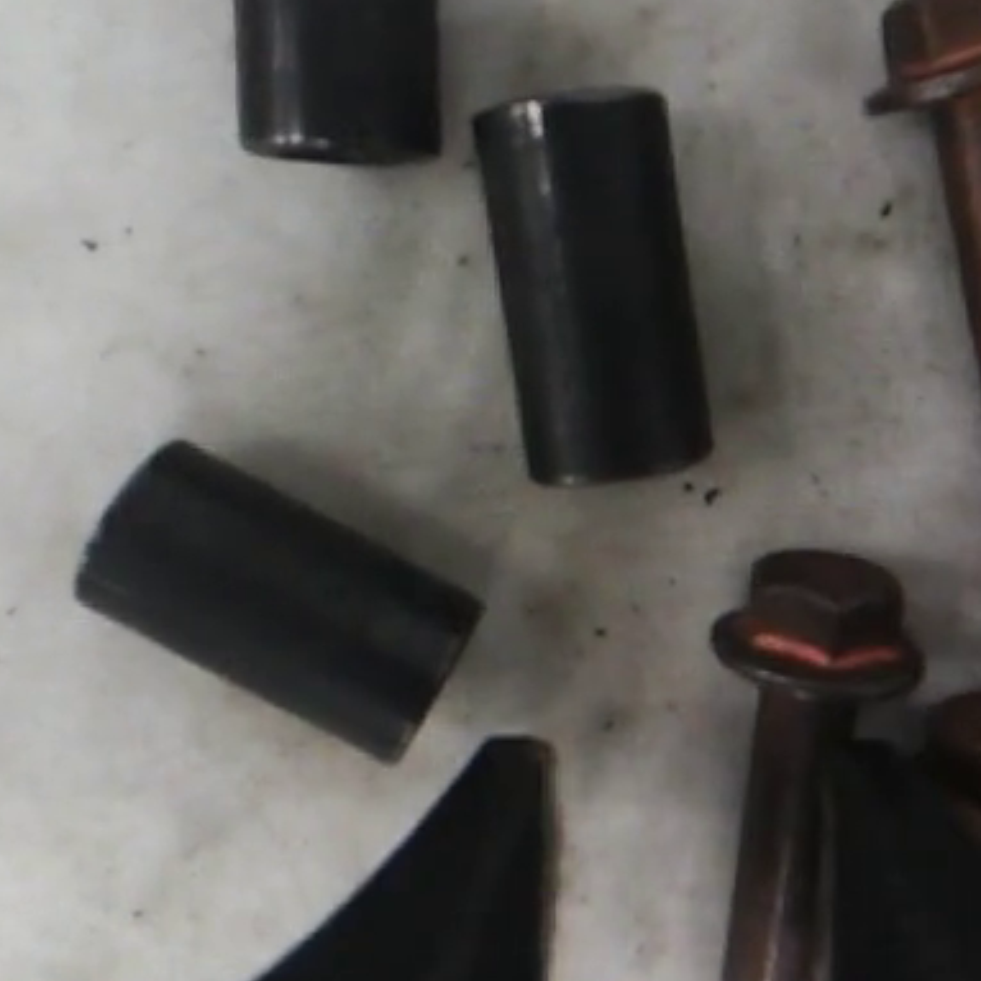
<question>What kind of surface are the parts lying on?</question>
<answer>A stained, off-white surface</answer>
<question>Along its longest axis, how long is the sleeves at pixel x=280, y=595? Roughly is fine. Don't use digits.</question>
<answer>three centimetres</answer>
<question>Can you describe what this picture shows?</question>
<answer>Dark metal cylinders and reddish-brown flanged bolts are scattered on a speckled, off-white surface, with a black pointed shape at the bottom edge.</answer>
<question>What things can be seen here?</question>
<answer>There are three black cylinders, some copper-brown hex-head bolts, and dark black shapes along the bottom.</answer>
